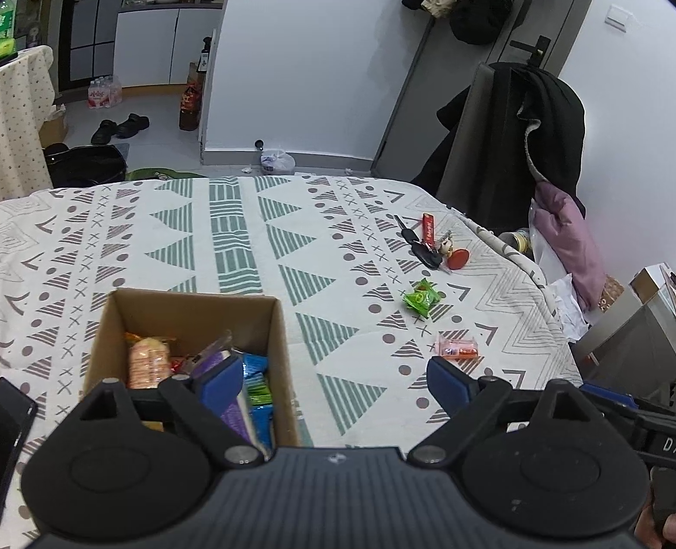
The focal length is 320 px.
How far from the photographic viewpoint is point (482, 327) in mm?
452

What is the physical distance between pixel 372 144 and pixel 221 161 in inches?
31.37

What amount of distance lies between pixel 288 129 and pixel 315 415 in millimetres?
1431

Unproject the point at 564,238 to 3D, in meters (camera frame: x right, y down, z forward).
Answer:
(0.489, -0.082, 0.568)

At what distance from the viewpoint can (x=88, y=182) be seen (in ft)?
2.588

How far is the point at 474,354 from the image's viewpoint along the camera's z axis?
0.394 meters

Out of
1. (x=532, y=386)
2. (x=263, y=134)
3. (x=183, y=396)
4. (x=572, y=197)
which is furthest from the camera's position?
(x=263, y=134)

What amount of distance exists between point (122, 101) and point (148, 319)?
8.097ft

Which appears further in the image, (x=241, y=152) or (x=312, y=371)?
(x=241, y=152)

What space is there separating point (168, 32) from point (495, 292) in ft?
8.483

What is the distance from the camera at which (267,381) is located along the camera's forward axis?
0.957ft

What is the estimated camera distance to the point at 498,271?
516mm

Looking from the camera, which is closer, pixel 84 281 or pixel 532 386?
pixel 84 281

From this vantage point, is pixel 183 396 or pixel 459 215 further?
pixel 459 215

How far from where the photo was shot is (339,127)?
1.515 m

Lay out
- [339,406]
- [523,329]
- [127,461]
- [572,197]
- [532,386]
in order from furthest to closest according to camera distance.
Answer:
1. [572,197]
2. [523,329]
3. [532,386]
4. [339,406]
5. [127,461]

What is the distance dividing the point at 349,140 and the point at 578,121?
119.5 centimetres

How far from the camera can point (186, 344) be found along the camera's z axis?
0.925ft

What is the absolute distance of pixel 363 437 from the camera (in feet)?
0.957

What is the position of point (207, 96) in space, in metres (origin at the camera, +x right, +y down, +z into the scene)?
(-0.601, -0.827, 1.235)

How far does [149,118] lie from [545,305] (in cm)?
217.9

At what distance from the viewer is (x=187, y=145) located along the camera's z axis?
4.812 ft

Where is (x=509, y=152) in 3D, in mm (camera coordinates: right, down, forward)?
(417, -299, 664)
